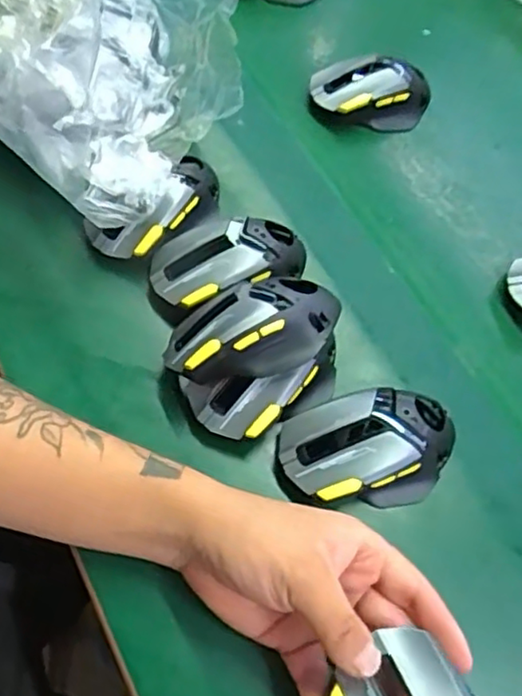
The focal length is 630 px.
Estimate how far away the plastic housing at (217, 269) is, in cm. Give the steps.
Opposite edges: (149, 289), (295, 233)
Real size ≈ 11.7 cm
Size in pixels = √((295 − 149)² + (289 − 233)²) = 156 px
Depth = focal length × real size / size in pixels = 630 × 11.7 / 156 = 47.2 cm
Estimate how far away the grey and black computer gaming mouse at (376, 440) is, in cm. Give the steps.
Opposite edges: (275, 448), (454, 448)
Real size ≈ 11.5 cm
Size in pixels = 454 − 275 = 179 px
Depth = focal length × real size / size in pixels = 630 × 11.5 / 179 = 40.5 cm
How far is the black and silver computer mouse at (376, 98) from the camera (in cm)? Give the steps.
Opposite edges: (309, 82), (430, 101)
Real size ≈ 11.1 cm
Size in pixels = √((430 − 309)² + (101 − 82)²) = 122 px
Depth = focal length × real size / size in pixels = 630 × 11.1 / 122 = 57.3 cm
